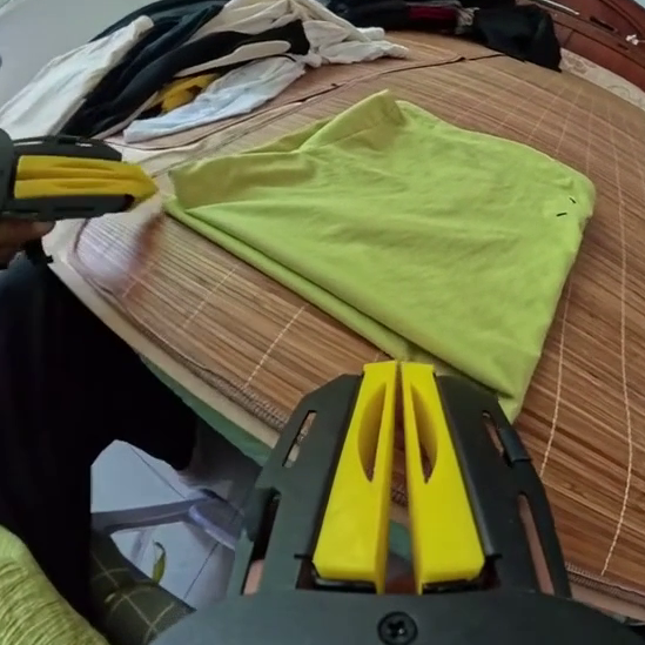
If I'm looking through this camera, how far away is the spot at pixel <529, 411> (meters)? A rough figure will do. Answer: Estimated at 0.16 meters.
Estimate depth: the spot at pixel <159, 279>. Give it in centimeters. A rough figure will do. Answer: Depth: 24 centimeters.
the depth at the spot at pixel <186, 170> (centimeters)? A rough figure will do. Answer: Its depth is about 26 centimeters.
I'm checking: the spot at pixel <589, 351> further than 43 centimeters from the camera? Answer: no
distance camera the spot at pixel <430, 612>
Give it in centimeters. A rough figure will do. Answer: 4 centimeters from the camera.
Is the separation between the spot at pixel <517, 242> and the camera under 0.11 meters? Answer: no
